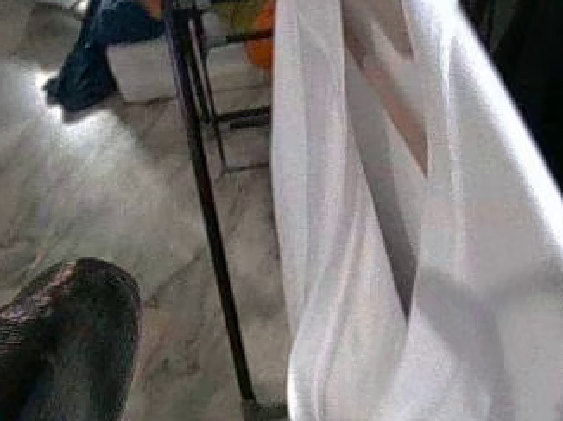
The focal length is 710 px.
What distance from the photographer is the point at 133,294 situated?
0.097 meters

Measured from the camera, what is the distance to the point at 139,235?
135.3cm

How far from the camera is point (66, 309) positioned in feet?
0.249

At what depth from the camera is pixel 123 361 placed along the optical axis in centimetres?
9.0

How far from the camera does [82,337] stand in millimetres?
75

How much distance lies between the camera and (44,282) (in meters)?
0.082

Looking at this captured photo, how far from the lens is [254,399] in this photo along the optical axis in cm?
102.0

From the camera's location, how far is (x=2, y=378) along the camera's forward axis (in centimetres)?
6.6

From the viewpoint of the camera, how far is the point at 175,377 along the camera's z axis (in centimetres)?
107.0
